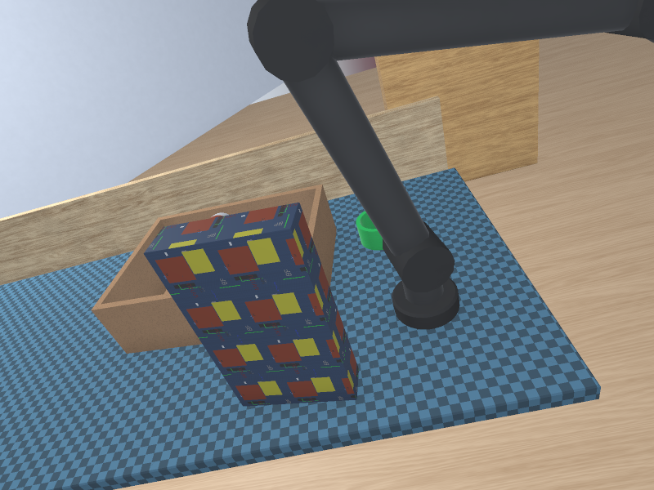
The z-distance from the camera to pixel <209, 210> is ninety-six centimetres.
The actual distance between the box at <259, 305> and pixel <440, 29> is close to thirty-eight centimetres.
From the lens, the box at <259, 305> is about fifty-two centimetres away.
Measured from the camera, pixel <544, 364> is fifty-eight centimetres away.
The distance from the camera to pixel <286, 358> is fifty-seven centimetres.
By my estimate, pixel <590, 22> is fifty-five centimetres from the camera.
Relative to the camera, pixel <272, 359> sits at a depth of fifty-eight centimetres.
